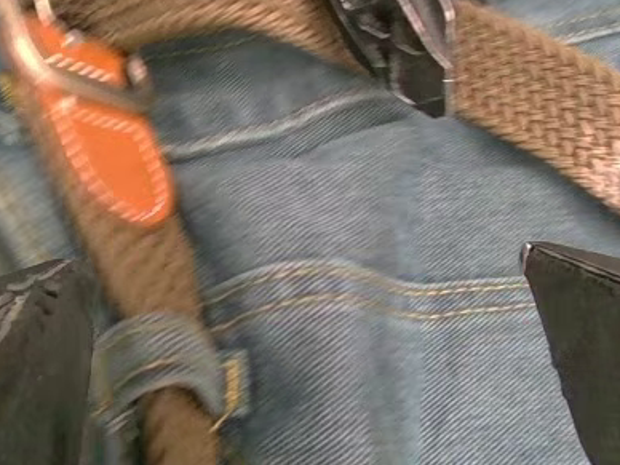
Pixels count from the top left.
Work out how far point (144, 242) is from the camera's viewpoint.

0.111 m

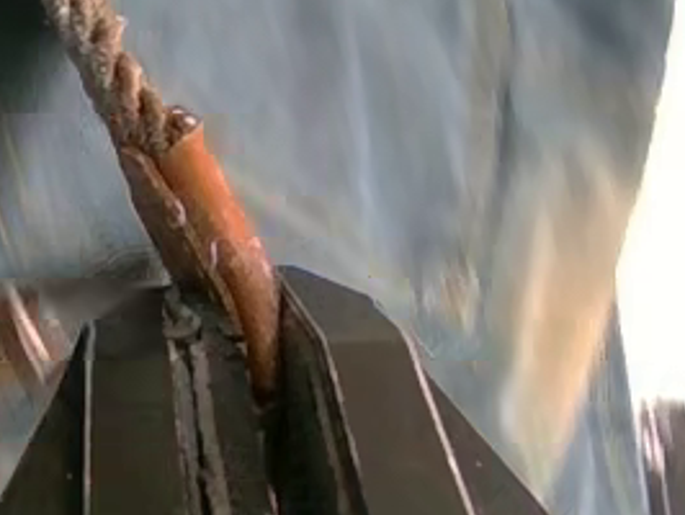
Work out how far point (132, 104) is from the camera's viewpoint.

0.086 m

